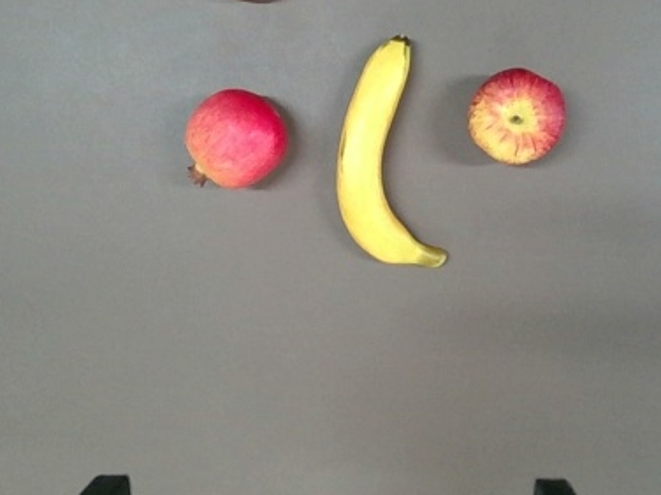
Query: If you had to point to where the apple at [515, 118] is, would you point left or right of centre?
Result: Right.
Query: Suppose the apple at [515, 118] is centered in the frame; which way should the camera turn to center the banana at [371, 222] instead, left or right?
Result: Left.
